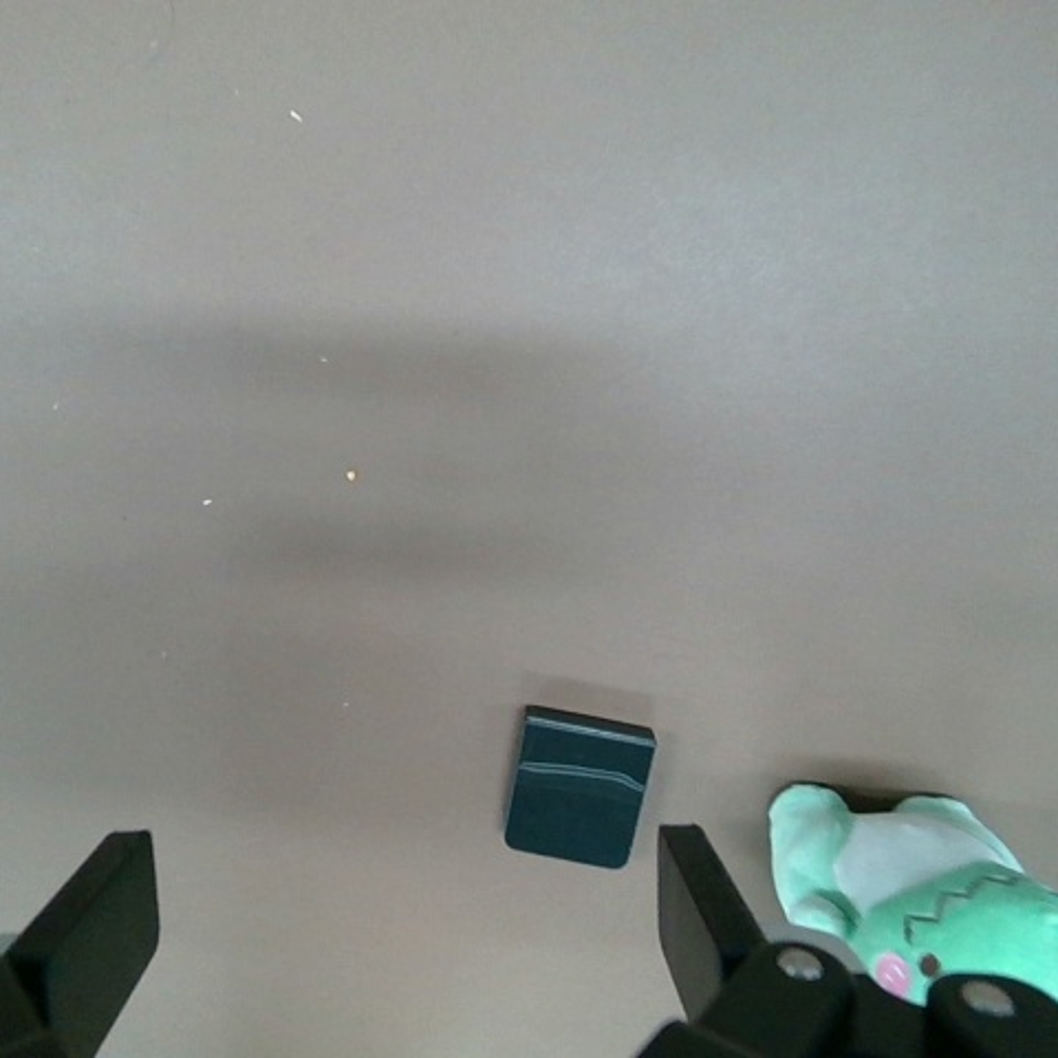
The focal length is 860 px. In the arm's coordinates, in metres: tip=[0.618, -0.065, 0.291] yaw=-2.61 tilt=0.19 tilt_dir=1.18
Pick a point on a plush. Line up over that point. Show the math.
Plush: at (926, 893)
Spot straight below the gripper: (524, 518)
Error right in the picture: about 0.171 m
Error up in the picture: about -0.125 m
Picture right, in the arm's axes = (cos(yaw), sin(yaw)) = (cos(-2.61), sin(-2.61)) = (-0.862, -0.507)
Picture up, in the arm's axes = (-sin(yaw), cos(yaw)) = (0.507, -0.862)
Move = error right * picture right + error up * picture up = 0.171 * (-0.862, -0.507) + (-0.125) * (0.507, -0.862) = (-0.211, 0.021) m
Goal = tip + move = (0.618, -0.065) + (-0.211, 0.021) = (0.407, -0.044) m
Distance to move = sqrt((-0.211)^2 + 0.021^2) = 0.212 m
Lined up already (within 0.02 m)? 0.212 >= 0.02, so no
